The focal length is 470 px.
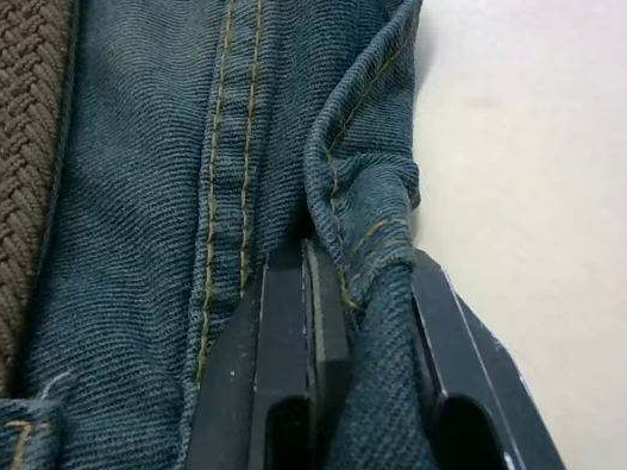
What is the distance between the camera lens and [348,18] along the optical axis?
10.4cm

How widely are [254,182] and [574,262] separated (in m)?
0.071

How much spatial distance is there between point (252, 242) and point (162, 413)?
35mm

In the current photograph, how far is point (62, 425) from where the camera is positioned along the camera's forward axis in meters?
0.073

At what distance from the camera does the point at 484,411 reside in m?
0.055

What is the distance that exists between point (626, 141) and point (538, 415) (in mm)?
90

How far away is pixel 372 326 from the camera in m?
0.065

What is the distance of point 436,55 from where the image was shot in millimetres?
135

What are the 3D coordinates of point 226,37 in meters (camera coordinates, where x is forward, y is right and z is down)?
(0.107, -0.020, -0.044)

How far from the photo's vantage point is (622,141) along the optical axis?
11.7cm

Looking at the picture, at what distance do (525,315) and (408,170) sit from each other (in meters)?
0.039

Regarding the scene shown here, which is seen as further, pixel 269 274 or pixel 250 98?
pixel 250 98

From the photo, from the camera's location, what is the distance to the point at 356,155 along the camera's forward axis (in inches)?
3.82

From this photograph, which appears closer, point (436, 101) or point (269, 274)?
point (269, 274)

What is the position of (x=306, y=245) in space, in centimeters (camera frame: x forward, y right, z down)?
(8.5, -0.1, 0.2)

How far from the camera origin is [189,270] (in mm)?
89

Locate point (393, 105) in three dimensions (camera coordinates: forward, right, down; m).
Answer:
(0.107, 0.018, -0.029)

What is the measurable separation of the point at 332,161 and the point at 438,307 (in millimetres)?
40

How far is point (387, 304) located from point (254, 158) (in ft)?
0.151

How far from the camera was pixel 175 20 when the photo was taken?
11.4cm
